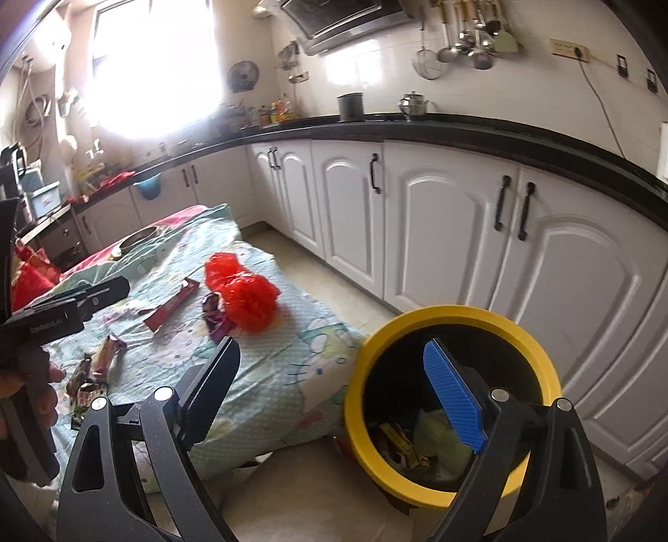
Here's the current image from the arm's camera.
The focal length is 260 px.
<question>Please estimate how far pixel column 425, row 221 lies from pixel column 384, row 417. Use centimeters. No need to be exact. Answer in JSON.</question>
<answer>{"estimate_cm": 50}</answer>
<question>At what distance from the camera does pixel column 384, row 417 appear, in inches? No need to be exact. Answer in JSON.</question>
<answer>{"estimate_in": 16}</answer>
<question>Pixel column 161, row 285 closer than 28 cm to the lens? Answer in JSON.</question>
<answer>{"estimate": false}</answer>
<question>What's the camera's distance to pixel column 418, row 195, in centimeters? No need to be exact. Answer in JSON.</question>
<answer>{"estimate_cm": 64}</answer>
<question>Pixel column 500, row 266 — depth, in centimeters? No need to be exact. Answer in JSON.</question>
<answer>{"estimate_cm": 51}</answer>
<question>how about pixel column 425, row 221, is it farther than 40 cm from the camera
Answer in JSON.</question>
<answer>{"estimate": true}</answer>
